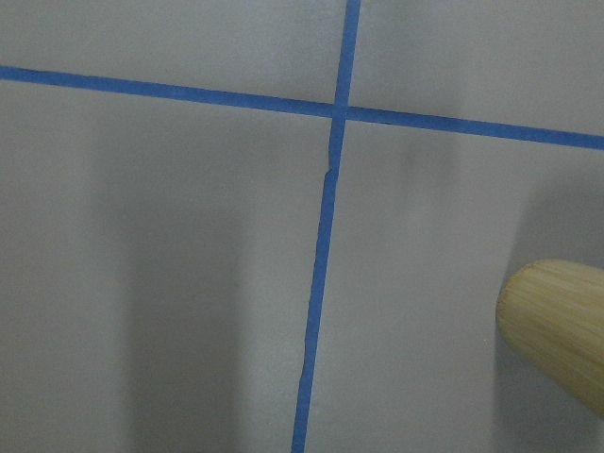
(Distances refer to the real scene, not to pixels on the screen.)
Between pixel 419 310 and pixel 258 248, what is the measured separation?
0.133 metres

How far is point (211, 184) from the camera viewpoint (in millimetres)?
328

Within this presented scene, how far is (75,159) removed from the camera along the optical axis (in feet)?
1.070

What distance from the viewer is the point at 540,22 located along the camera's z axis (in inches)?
12.56

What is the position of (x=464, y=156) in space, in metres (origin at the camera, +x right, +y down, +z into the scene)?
(0.121, -0.052, 0.326)

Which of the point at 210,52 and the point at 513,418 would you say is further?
the point at 513,418

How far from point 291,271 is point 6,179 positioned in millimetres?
225

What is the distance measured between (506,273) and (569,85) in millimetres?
147

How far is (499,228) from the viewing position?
0.331 metres

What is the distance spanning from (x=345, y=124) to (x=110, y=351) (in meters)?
0.250

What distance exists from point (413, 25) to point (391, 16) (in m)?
0.018

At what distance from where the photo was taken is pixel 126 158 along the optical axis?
1.070ft

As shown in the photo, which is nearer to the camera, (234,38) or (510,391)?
(234,38)

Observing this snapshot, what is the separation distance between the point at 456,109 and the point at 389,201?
84 millimetres

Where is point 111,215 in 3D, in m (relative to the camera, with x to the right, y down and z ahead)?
(-0.144, -0.007, 0.329)

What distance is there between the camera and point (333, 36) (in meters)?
0.320

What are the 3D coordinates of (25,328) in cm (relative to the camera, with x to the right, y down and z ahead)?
(-21.4, 8.0, 33.6)

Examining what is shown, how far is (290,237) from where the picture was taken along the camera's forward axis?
33.1cm

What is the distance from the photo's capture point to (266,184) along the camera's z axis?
0.328m

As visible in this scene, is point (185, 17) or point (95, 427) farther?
point (95, 427)

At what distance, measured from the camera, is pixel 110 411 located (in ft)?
1.120
